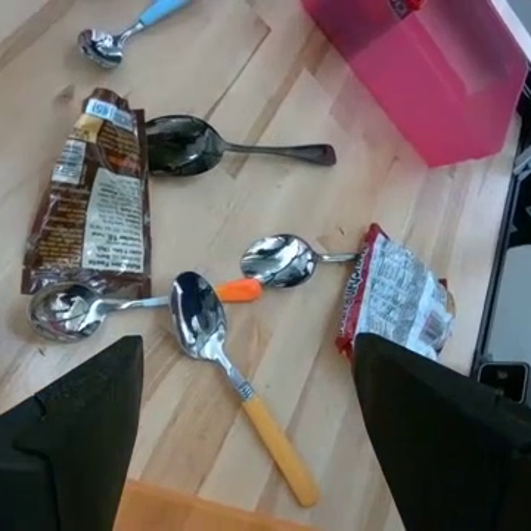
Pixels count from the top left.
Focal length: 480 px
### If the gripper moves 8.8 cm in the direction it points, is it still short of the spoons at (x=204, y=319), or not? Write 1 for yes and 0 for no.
1

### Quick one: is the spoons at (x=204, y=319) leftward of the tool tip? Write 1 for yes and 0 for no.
1

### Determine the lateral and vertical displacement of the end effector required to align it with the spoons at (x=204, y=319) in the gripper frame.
1.3 cm to the left, 7.8 cm down

